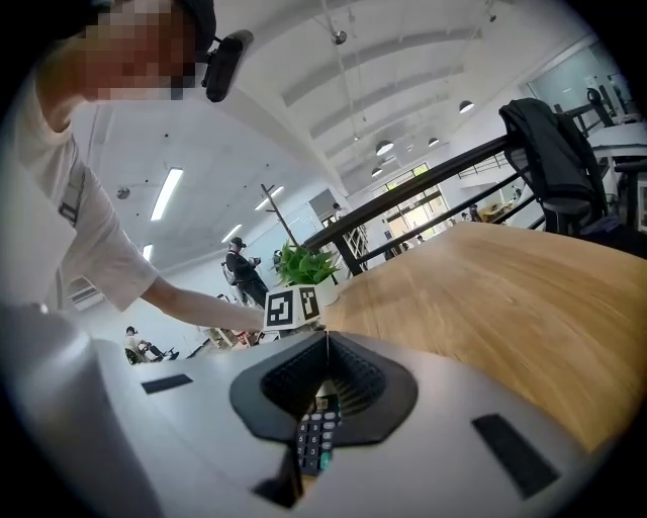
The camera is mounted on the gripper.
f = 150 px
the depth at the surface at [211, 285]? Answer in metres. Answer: 5.263 metres
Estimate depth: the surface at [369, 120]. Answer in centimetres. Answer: 388.0 centimetres
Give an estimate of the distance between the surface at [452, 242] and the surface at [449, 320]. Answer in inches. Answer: 14.4 inches
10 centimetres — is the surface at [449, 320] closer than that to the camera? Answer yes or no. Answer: No
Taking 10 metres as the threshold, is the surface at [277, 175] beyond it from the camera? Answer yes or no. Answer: No
